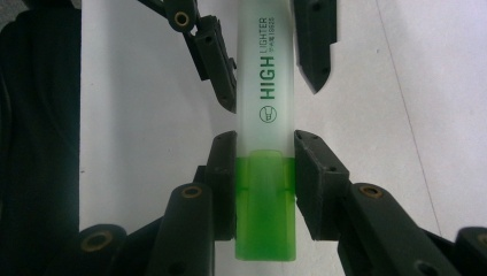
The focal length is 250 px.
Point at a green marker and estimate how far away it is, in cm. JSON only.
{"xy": [265, 232], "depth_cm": 7.8}
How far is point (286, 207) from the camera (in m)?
0.080
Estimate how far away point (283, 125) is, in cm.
8.5
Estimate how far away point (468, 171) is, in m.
0.149
